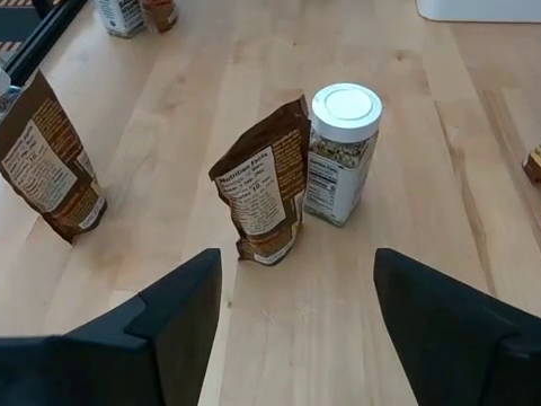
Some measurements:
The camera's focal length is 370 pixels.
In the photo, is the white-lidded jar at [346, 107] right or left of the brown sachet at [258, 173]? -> Right.
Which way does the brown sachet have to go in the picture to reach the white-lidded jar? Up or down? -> Up.
